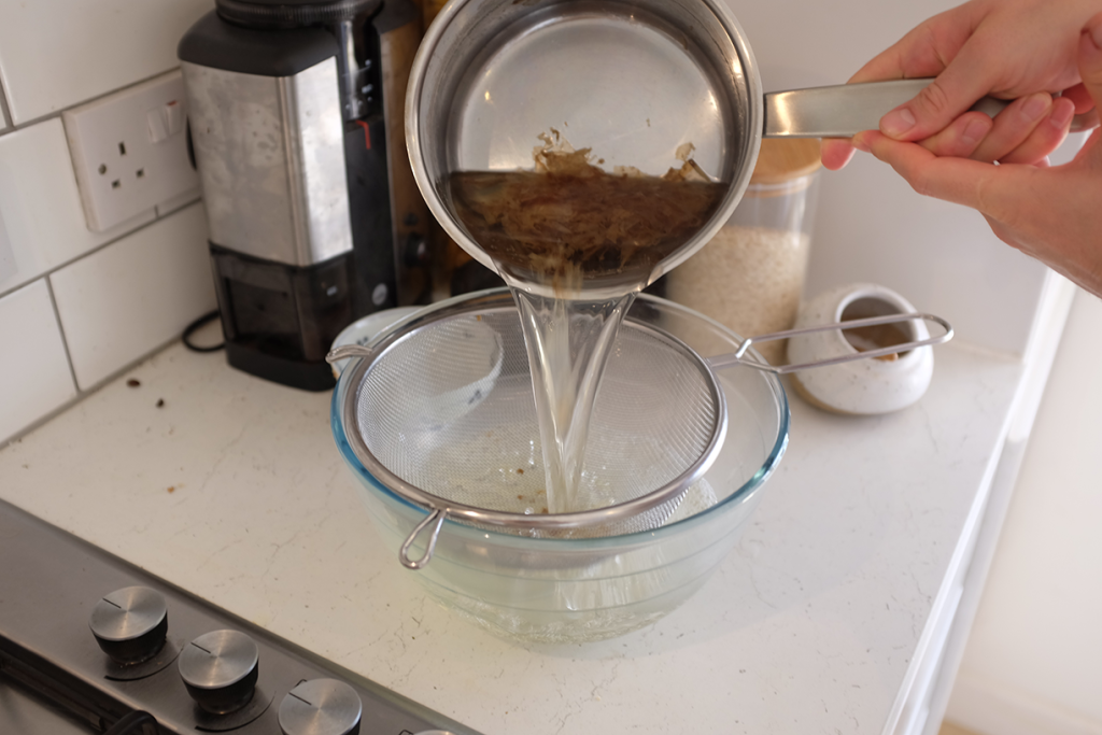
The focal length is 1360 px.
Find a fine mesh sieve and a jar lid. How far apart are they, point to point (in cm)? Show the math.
Fine mesh sieve: pixel (489, 422), depth ~ 79.8 cm
Jar lid: pixel (786, 159), depth ~ 82.3 cm
Offset across the image ~ 23.8 cm
Depth offset = 82.3 - 79.8 = 2.5 cm
Distance = sqrt(offset across the image**2 + depth offset**2) = sqrt(23.8**2 + 2.5**2) = 23.9 cm
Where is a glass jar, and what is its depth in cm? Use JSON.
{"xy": [759, 249], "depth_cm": 83.0}
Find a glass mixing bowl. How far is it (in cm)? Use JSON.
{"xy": [606, 562], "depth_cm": 63.8}
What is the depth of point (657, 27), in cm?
68.2
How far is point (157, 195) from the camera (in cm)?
85.2
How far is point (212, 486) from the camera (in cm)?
78.5
